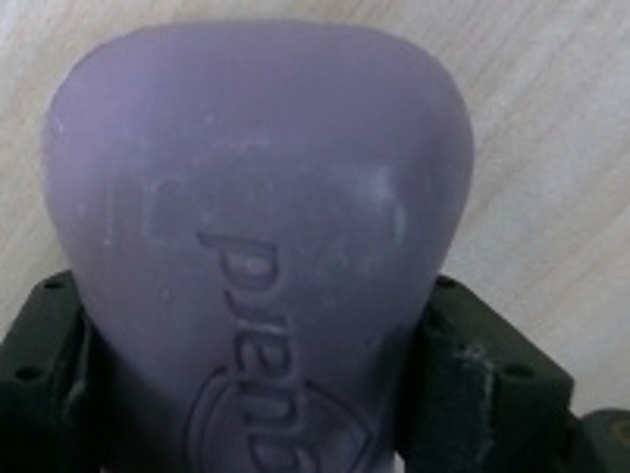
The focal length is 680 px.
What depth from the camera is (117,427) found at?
7.4 centimetres

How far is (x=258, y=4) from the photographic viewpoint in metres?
0.096

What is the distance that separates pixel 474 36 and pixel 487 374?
53mm

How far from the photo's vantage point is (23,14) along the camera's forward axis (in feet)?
0.292

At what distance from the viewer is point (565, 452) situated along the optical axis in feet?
0.240

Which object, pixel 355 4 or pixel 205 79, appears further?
pixel 355 4

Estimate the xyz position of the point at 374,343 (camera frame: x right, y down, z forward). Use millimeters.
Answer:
(6, 11, 72)

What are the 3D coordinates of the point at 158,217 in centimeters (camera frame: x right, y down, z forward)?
(-1.5, -0.2, 6.3)

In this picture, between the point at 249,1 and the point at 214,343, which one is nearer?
the point at 214,343

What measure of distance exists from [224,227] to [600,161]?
2.89 inches

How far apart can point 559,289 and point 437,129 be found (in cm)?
6.1

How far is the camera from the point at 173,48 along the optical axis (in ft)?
0.219

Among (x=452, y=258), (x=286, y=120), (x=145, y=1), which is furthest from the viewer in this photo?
(x=452, y=258)

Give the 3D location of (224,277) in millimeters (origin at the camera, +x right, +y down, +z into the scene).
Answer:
(-9, 4, 65)

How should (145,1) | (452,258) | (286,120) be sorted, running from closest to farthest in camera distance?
(286,120), (145,1), (452,258)

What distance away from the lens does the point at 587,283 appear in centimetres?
12.1

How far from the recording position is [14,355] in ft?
0.223

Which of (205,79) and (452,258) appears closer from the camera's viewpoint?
(205,79)

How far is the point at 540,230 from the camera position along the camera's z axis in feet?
0.381

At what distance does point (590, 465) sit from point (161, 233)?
0.148 feet

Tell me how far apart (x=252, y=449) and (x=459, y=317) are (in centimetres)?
3.0

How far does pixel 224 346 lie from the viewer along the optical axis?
0.066 meters

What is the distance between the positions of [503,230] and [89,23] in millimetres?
70
